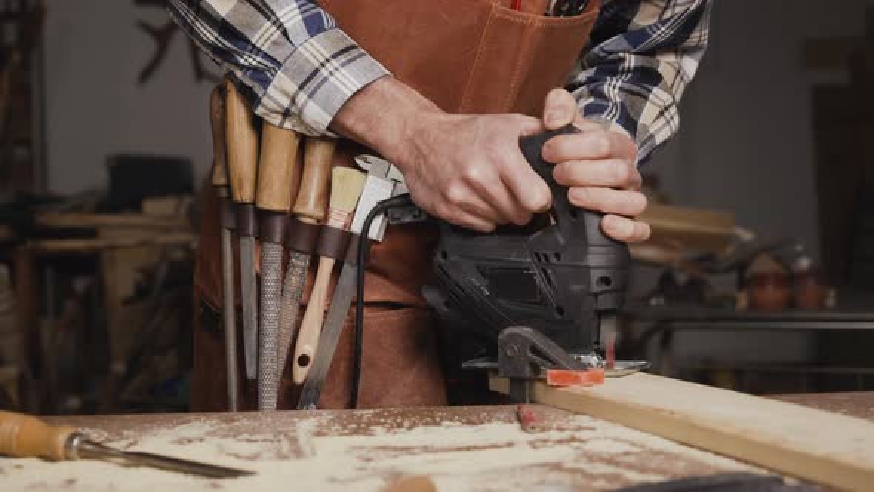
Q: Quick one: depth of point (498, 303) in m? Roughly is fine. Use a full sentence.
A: From the look of it, point (498, 303) is 1.3 metres from the camera.
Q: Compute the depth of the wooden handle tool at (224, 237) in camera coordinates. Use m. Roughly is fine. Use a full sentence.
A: From the viewpoint of this photo, the wooden handle tool at (224, 237) is 1.4 metres away.
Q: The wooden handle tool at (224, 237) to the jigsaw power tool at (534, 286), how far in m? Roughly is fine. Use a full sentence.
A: distance from the wooden handle tool at (224, 237) to the jigsaw power tool at (534, 286) is roughly 0.3 metres
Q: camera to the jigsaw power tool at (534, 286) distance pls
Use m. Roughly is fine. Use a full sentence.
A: The jigsaw power tool at (534, 286) is at a depth of 1.2 metres.
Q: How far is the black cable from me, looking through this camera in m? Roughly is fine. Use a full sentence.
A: The distance from the camera to the black cable is 1.3 metres.
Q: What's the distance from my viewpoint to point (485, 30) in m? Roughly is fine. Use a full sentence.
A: The depth of point (485, 30) is 1.3 metres.
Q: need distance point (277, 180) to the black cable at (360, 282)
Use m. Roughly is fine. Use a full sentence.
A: As the crow flies, point (277, 180) to the black cable at (360, 282) is 0.1 metres.
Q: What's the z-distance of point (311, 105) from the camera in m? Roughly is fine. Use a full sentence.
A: From where the picture was taken, point (311, 105) is about 1.3 metres away.
